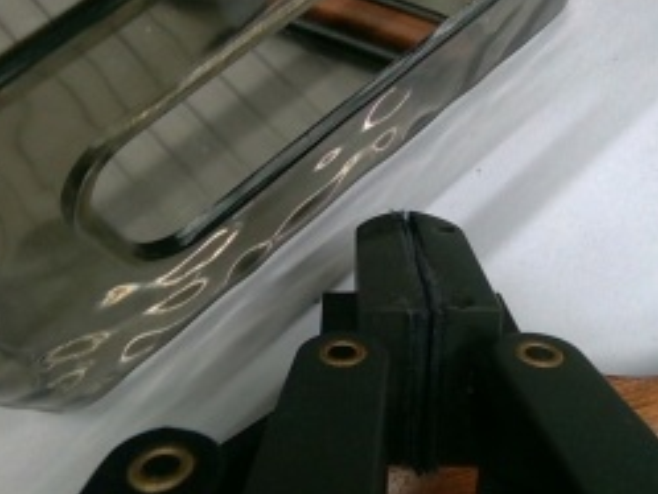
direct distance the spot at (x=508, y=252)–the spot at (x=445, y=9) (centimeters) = 6.4
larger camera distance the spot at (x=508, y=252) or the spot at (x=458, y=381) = spot at (x=508, y=252)
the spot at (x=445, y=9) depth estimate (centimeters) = 13.9
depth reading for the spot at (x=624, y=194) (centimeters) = 12.0
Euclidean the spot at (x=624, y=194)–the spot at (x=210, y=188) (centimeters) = 9.1
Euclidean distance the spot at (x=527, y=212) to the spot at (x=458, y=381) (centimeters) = 5.7
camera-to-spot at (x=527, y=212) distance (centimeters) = 12.1
